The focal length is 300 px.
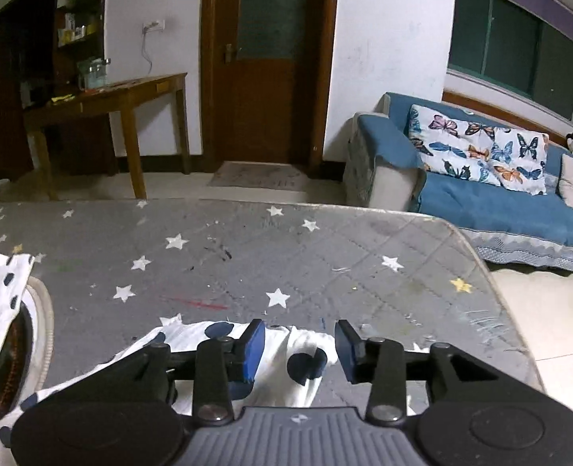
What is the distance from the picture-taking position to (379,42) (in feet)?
4.99

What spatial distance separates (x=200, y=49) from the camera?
5.359 feet

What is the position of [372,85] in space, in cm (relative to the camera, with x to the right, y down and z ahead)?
(53.9, -96.2, 169.1)

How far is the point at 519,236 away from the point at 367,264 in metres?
1.38

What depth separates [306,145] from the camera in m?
2.16

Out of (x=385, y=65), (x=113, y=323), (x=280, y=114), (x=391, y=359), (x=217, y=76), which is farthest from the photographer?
(x=280, y=114)

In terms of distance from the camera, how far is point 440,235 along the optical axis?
1.195 ft

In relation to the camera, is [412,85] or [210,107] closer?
[412,85]

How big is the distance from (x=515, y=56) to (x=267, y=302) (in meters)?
3.21

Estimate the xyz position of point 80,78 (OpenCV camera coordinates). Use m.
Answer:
(-1.646, -1.263, 1.697)

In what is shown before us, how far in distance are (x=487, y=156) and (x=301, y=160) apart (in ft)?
4.43

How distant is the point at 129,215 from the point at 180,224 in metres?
0.09

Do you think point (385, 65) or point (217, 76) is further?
point (217, 76)

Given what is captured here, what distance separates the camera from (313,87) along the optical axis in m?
1.92

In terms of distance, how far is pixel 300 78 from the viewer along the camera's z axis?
1894mm

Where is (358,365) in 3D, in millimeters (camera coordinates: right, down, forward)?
(24, 44, 90)

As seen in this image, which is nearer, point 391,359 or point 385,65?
point 391,359

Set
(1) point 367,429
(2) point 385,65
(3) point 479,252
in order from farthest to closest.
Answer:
(2) point 385,65
(3) point 479,252
(1) point 367,429

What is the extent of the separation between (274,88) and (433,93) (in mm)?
1099

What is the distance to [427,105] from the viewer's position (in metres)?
1.60

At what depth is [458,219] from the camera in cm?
116.9

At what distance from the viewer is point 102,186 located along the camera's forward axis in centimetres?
195.4

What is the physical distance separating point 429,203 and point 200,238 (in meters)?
1.11
